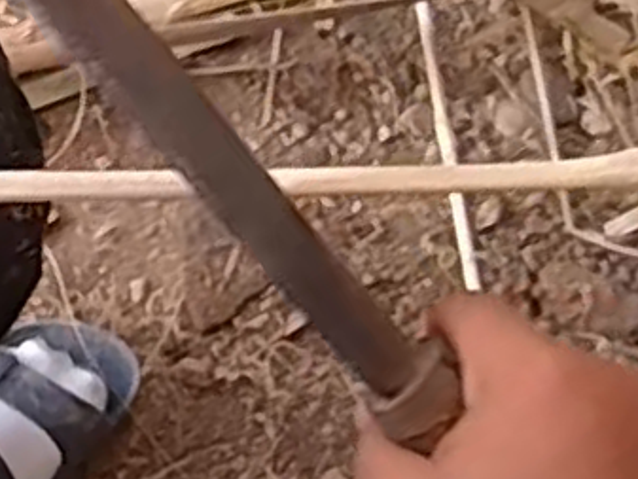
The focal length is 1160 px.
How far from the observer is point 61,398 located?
71.8 centimetres

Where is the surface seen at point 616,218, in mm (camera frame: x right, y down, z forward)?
(218, -15, 899)

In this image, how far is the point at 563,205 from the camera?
897 mm

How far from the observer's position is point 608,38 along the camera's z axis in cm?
89.5

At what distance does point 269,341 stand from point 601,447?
0.520 meters

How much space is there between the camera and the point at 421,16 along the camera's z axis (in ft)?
3.102

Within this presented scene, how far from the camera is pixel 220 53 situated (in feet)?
2.949

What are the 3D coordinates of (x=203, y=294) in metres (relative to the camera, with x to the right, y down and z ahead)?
(-0.082, 0.039, 0.818)

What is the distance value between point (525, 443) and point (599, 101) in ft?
2.148

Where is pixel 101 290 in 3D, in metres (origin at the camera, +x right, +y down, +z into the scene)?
(-0.155, 0.036, 0.815)

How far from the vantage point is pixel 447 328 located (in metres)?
0.349

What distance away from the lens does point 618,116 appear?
926 mm

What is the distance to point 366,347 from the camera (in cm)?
33.8

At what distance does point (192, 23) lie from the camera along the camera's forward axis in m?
0.879

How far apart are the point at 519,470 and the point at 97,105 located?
614mm
